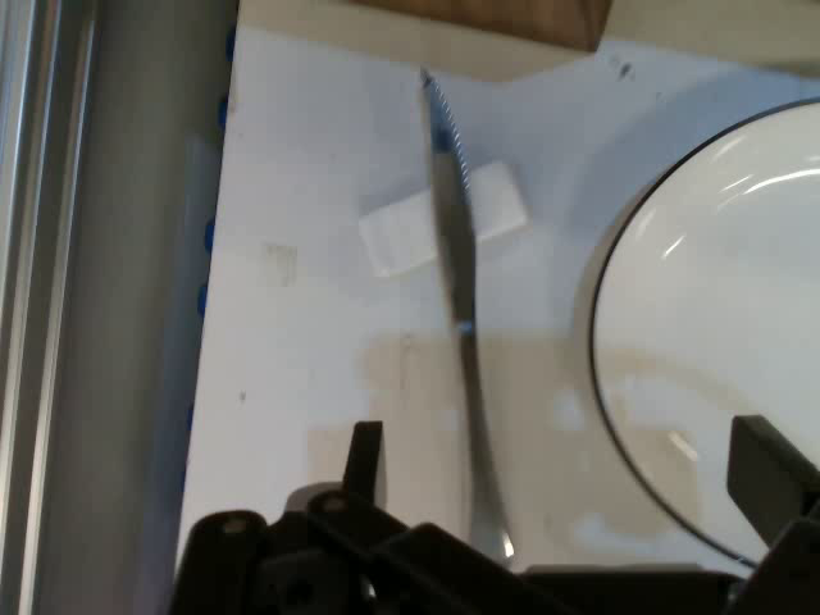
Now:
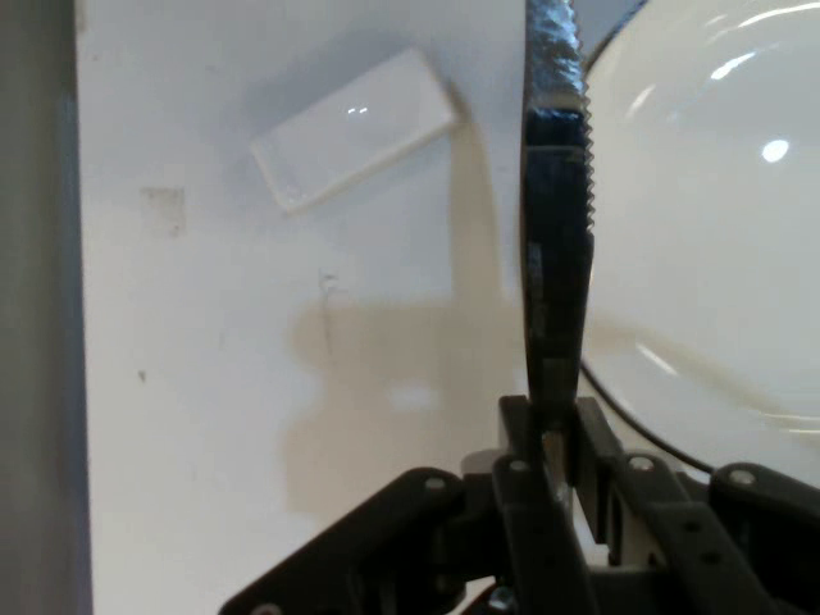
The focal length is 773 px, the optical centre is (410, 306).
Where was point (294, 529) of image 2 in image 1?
hidden
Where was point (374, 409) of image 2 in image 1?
[431, 453]
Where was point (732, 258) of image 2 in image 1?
[753, 368]
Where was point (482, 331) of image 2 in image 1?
[531, 400]
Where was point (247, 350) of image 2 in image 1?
[331, 388]
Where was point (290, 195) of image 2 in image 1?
[385, 266]
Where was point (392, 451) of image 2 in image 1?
[441, 491]
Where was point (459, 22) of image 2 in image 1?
[543, 142]
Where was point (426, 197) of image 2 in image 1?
[497, 281]
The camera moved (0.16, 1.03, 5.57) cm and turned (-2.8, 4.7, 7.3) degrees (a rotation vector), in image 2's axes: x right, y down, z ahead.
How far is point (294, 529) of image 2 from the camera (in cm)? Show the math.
In image 1: hidden, so can't triangulate
Depth by eye: about 32.0 cm
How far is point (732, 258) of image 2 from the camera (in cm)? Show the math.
In image 1: (753, 368)
Lens distortion: small
Corrected for the turn = (753, 368) rotated by (2.8, -4.7, -7.3) degrees = (682, 290)
Disparity in x = 682 - 732 = -50 px
Pixels from centre = 682 - 410 = 272 px
Depth = (focal length * move right - pixels from centre * move ahead) / disparity = (773 * 0.16 - 272 * 5.57) / (-50) = (123.68 - 1515.04) / (-50) = -1391.36 / (-50) = 27.8 cm
